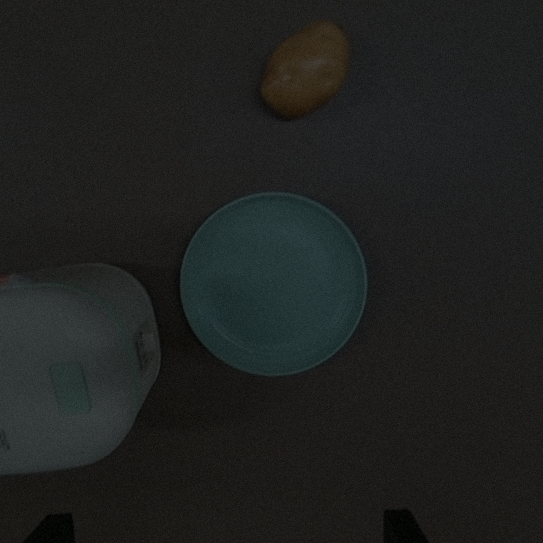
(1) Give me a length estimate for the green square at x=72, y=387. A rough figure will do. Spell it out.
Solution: forty-five millimetres
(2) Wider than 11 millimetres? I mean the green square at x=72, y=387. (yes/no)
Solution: yes
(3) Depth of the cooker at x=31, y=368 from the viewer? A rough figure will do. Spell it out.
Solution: four hundred fifteen millimetres
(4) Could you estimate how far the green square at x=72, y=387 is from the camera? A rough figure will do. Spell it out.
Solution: four hundred nineteen millimetres
